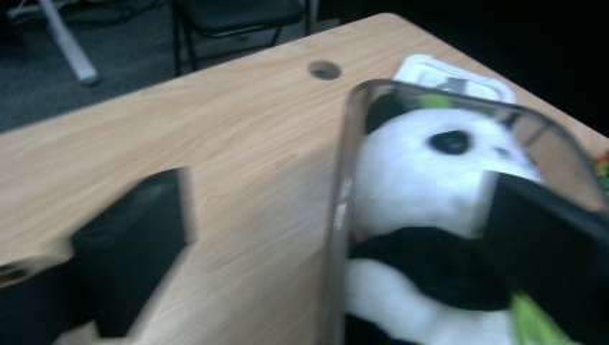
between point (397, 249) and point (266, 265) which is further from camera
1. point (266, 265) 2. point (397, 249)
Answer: 1. point (266, 265)
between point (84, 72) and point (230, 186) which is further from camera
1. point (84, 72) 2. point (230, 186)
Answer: 1. point (84, 72)
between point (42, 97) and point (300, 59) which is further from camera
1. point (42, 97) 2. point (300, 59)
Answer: 1. point (42, 97)
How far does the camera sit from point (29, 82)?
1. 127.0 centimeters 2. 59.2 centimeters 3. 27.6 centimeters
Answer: 1. 127.0 centimeters
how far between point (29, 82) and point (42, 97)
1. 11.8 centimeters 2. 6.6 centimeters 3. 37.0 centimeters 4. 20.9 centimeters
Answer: 1. 11.8 centimeters
